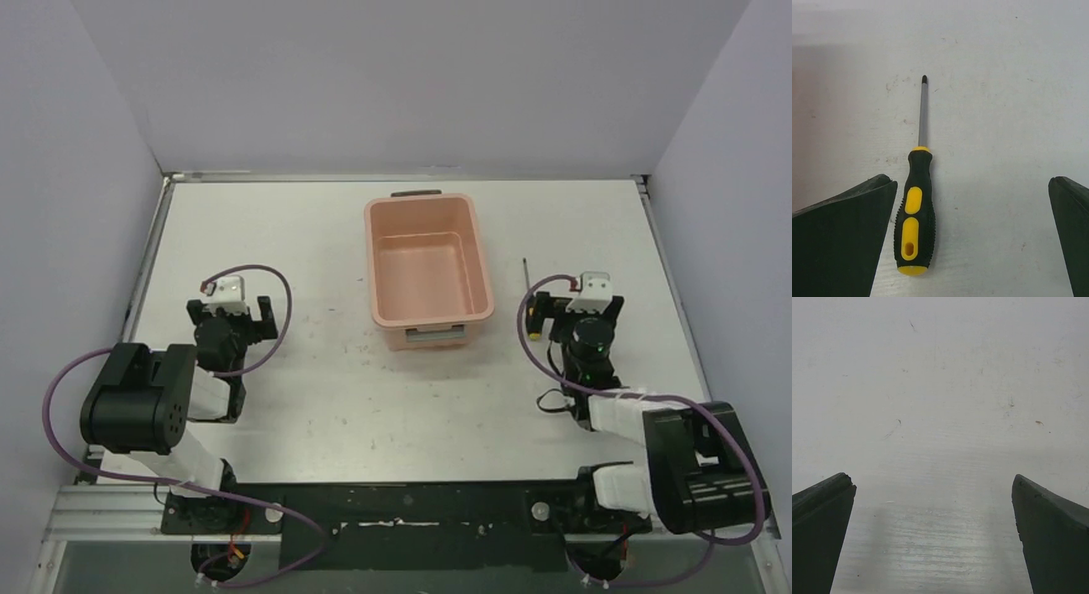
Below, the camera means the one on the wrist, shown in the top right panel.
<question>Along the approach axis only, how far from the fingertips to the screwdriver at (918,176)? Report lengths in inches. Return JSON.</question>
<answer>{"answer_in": 1.6}</answer>
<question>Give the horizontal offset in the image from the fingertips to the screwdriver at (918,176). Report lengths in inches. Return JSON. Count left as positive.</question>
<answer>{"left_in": 1.8}</answer>
